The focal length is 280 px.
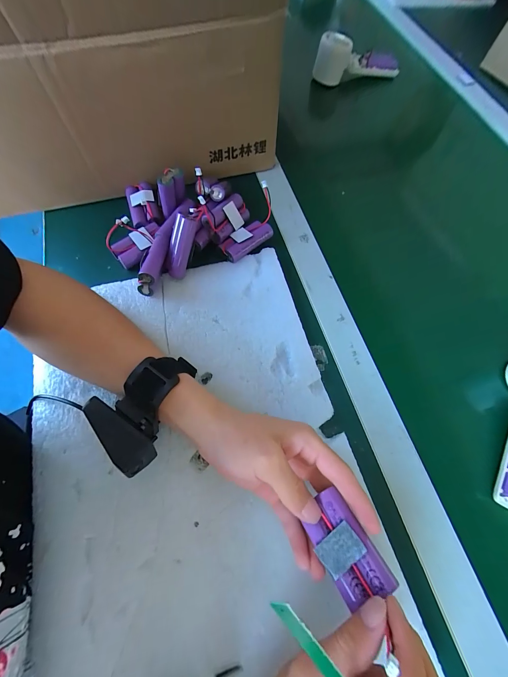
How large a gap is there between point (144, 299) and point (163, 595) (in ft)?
0.879

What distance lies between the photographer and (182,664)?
205mm

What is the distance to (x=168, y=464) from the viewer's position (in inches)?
10.00

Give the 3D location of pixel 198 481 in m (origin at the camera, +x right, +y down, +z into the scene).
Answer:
(-0.049, 0.128, 0.252)

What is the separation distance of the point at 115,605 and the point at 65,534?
0.067m

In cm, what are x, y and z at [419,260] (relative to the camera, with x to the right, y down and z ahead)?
(64.0, -30.4, 109.2)

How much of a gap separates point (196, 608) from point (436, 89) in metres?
1.426

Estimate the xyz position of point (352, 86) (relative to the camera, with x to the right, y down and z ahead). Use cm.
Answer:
(19.6, -50.3, 56.2)

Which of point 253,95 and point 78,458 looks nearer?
point 78,458

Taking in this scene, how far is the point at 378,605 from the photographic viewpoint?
0.163 meters

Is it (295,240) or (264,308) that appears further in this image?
(295,240)

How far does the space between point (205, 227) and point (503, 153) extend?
2.825ft

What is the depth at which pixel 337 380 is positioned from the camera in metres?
0.306

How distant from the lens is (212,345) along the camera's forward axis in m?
0.303

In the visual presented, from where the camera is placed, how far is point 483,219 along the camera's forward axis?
2.943 feet

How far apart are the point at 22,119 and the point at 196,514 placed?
41.0cm

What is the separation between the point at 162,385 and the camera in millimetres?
224

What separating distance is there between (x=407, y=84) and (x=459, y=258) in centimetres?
61.2

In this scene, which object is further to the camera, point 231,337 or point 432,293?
point 432,293

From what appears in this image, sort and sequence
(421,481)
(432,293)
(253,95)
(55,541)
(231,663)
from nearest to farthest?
(231,663) → (55,541) → (421,481) → (253,95) → (432,293)

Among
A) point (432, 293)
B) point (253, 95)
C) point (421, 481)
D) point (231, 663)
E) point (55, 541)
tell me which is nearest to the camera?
point (231, 663)

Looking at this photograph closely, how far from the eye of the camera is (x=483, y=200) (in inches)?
33.33

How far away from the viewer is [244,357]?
0.297 m
